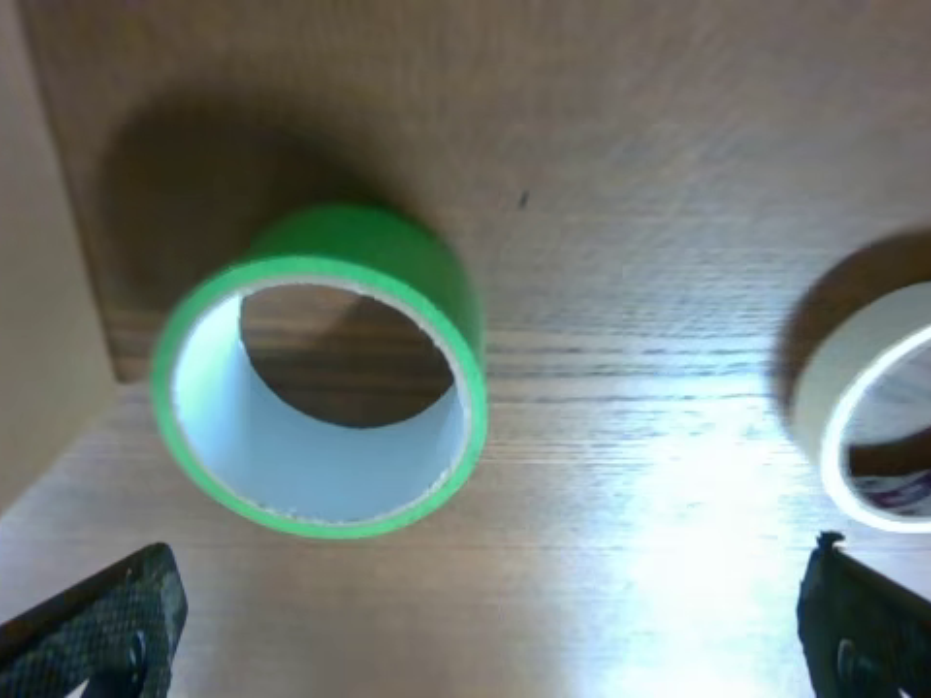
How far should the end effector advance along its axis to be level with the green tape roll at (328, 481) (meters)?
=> approximately 0.095 meters
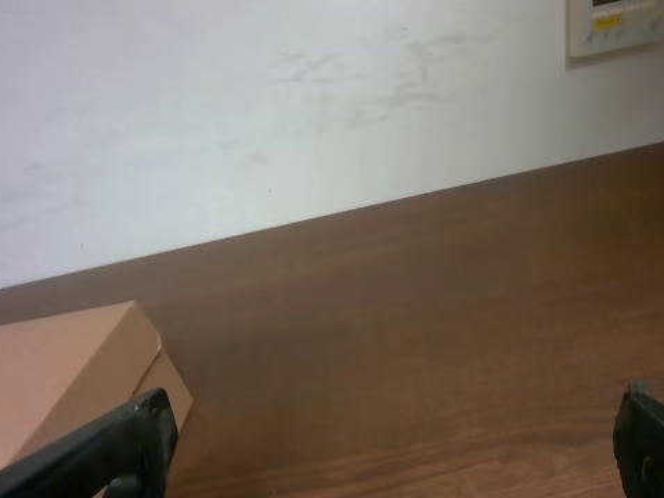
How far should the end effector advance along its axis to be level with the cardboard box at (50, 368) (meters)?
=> approximately 0.125 meters
